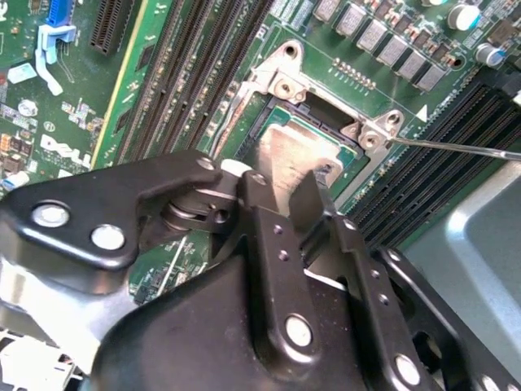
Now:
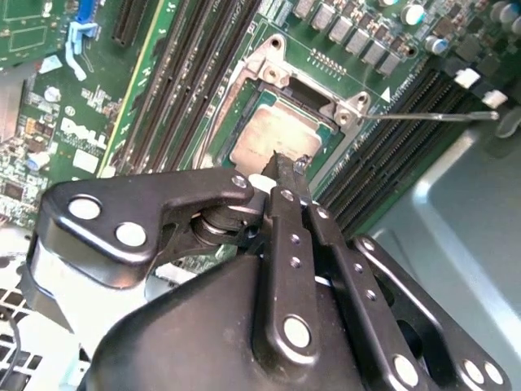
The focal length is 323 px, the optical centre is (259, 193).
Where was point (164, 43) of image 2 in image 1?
[154, 51]
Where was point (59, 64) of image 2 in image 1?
[34, 74]
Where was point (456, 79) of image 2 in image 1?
[514, 98]
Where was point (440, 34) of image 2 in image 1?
[495, 41]
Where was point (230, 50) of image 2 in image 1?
[236, 58]
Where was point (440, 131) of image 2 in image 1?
[485, 157]
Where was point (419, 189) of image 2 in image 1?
[454, 219]
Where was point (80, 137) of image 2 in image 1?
[62, 155]
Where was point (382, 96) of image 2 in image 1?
[417, 115]
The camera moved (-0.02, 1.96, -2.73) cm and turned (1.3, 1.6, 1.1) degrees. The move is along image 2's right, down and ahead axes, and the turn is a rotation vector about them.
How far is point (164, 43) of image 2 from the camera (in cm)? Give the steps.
In image 1: (154, 51)
Lens distortion: small
With the camera's turn undone = (154, 51) rotated by (-1.3, -1.6, -1.1) degrees = (142, 60)
Parallax in x = 142 - 164 = -22 px
Pixels from centre = 142 - 259 = -117 px
Depth = (focal length * move right - pixels from centre * move ahead) / parallax = (323 * (-0.02) - (-117) * (-2.73)) / (-22) = (-6.46 - 319.41) / (-22) = -325.87 / (-22) = 14.8 cm
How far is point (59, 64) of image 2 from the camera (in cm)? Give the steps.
In image 1: (34, 74)
Lens distortion: small
With the camera's turn undone = (34, 74) rotated by (-1.3, -1.6, -1.1) degrees = (20, 84)
Parallax in x = 20 - 59 = -39 px
Pixels from centre = 20 - 259 = -239 px
Depth = (focal length * move right - pixels from centre * move ahead) / parallax = (323 * (-0.02) - (-239) * (-2.73)) / (-39) = (-6.46 - 652.47) / (-39) = -658.93 / (-39) = 16.9 cm
